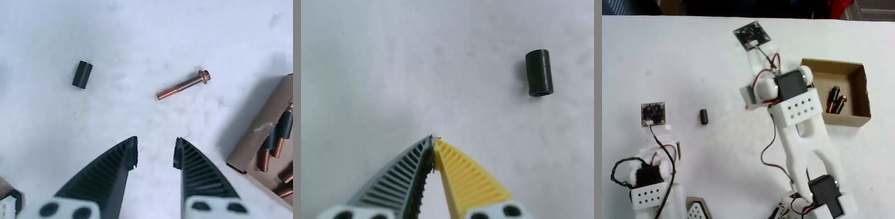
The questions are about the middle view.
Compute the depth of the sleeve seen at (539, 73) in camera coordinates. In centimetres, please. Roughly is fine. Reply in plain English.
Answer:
The distance between the lens and the sleeve seen at (539, 73) is 16 centimetres.
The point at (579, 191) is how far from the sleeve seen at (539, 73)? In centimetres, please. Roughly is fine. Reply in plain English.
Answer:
The direct distance between the sleeve seen at (539, 73) and the point at (579, 191) works out to 9 centimetres.
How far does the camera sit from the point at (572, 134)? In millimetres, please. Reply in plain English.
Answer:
From the lens, the point at (572, 134) is about 162 millimetres away.
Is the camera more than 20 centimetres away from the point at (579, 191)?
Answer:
no
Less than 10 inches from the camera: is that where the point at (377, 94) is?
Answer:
yes
